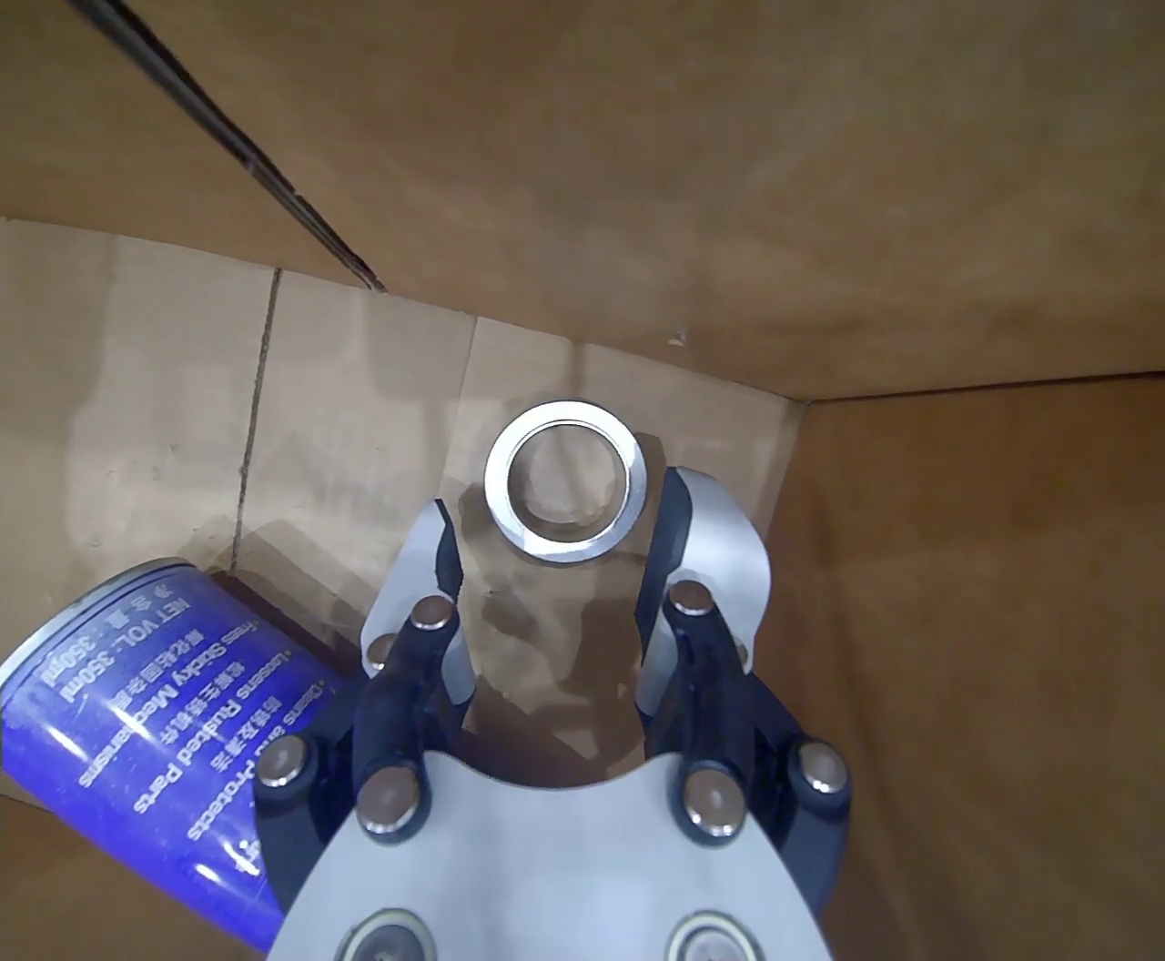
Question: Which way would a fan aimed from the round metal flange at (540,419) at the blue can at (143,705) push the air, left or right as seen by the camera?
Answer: left

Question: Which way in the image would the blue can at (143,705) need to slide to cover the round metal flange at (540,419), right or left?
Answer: right

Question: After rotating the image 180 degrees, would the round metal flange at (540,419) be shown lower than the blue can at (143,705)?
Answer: yes

